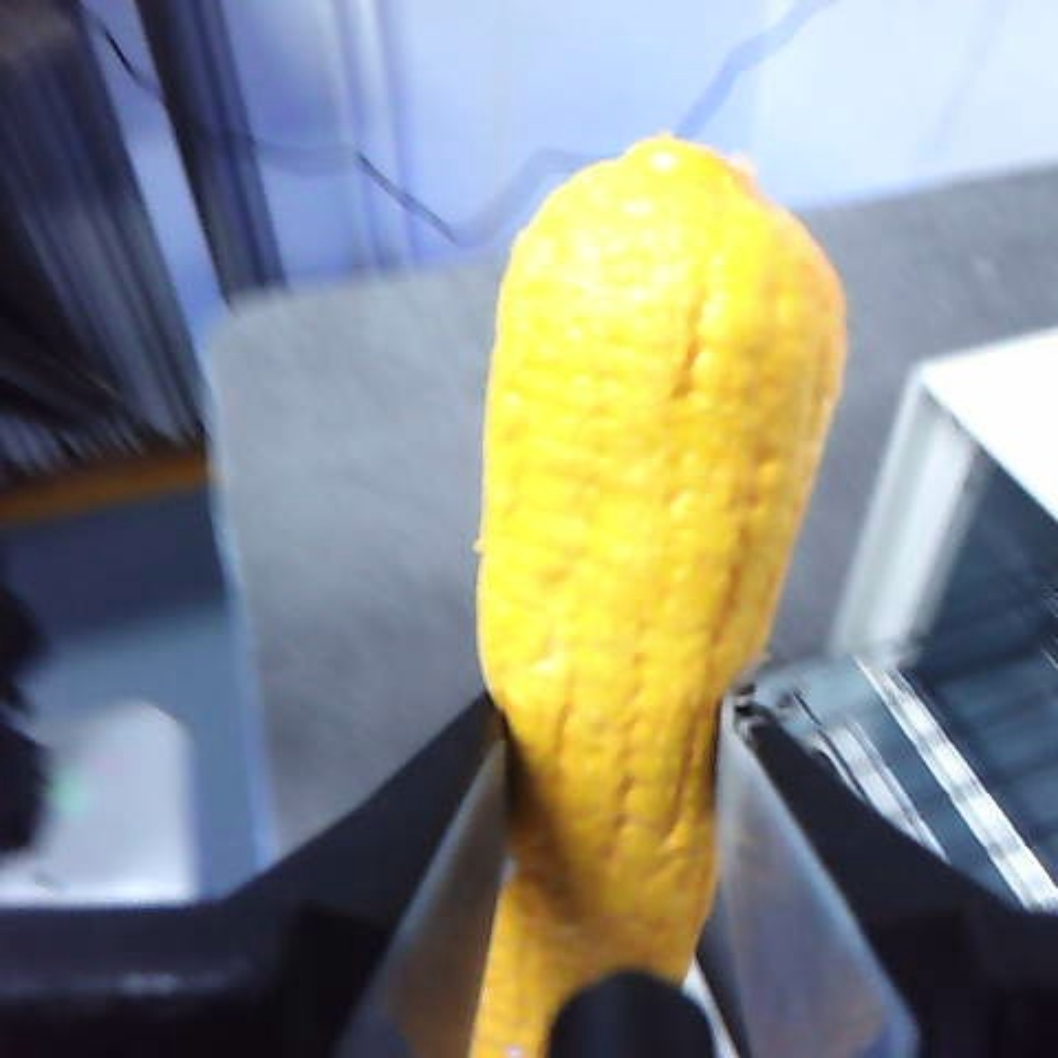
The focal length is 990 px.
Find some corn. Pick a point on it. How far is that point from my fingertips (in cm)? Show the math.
Where the fingertips would meet: at (616, 717), depth ≈ 13.4 cm
Corn: at (644, 554), depth ≈ 10.8 cm
Forward = object depth - fingertip depth = 10.8 - 13.4 = -2.6 cm
Right of the fingertips ≈ 0.3 cm
Down from the fingertips ≈ -2.3 cm
Total distance = √(forward² + right² + down²) = √((-2.6)² + 0.3² + (-2.3)²) = 3.5 cm
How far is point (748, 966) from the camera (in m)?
0.069
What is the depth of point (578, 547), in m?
0.109
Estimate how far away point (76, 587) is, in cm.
166.9
